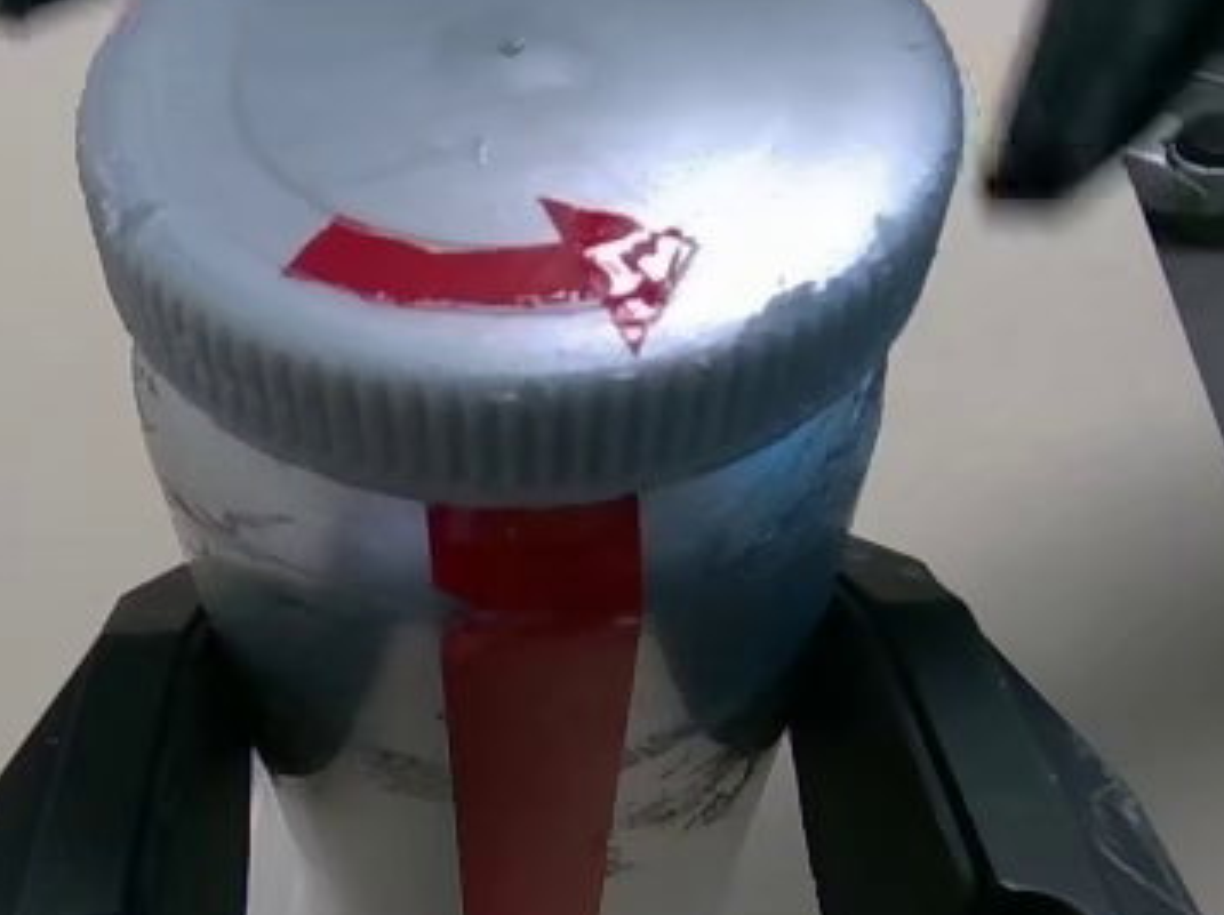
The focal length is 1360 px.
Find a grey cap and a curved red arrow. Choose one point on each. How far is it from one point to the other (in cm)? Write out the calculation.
Grey cap: pixel (519, 176), depth ≈ 7.5 cm
Curved red arrow: pixel (615, 262), depth ≈ 7.1 cm
Difference in the image plane ≈ 0.7 cm
Depth difference = 7.5 - 7.1 = 0.4 cm
Distance = √(difference in the image plane² + depth difference²) = √(0.7² + 0.4²) = 0.8 cm
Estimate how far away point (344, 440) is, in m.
0.07
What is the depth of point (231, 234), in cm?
7.3
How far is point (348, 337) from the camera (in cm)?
7.0
